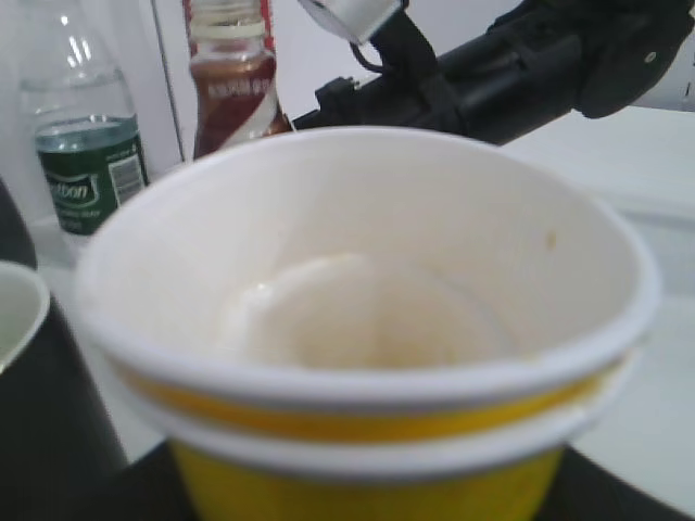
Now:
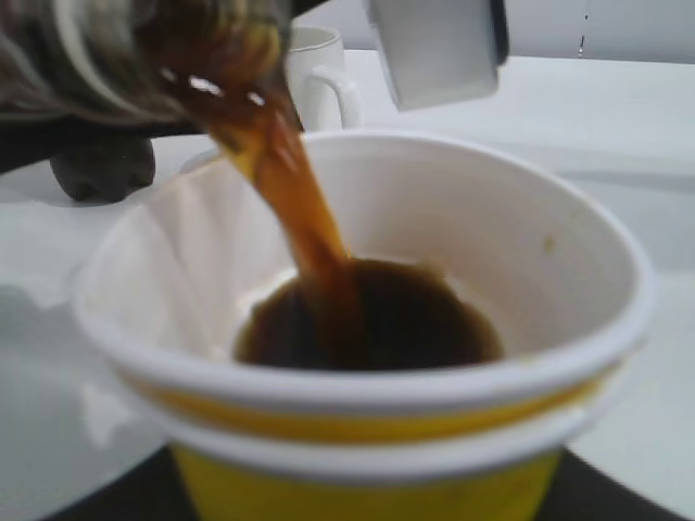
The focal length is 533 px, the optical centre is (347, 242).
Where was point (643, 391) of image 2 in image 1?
[688, 398]
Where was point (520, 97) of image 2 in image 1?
[614, 145]
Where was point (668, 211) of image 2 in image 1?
out of view
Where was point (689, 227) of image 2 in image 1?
out of view
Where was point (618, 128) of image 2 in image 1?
out of view
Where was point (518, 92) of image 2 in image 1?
[613, 141]
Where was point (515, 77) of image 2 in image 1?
[611, 126]
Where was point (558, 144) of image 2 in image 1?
[645, 191]
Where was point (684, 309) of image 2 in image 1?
out of view
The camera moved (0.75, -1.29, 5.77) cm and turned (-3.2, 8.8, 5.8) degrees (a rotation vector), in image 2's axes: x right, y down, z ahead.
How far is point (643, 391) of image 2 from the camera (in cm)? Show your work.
In image 1: (688, 398)
Lens distortion: small
Without the rotation = (688, 398) rotated by (3.2, -8.8, -5.8) degrees = (590, 327)
Shift in y = 327 - 391 = -64 px
Pixels from centre = 327 - 242 = 85 px
Depth = (focal length * move down - pixels from centre * move ahead) / shift = (533 * (-1.29) - 85 * 5.77) / (-64) = (-687.57 - 490.45) / (-64) = -1178.02 / (-64) = 18.4 cm
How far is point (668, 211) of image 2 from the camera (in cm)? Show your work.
In image 1: out of view, so can't triangulate
Depth ≈ 29.0 cm
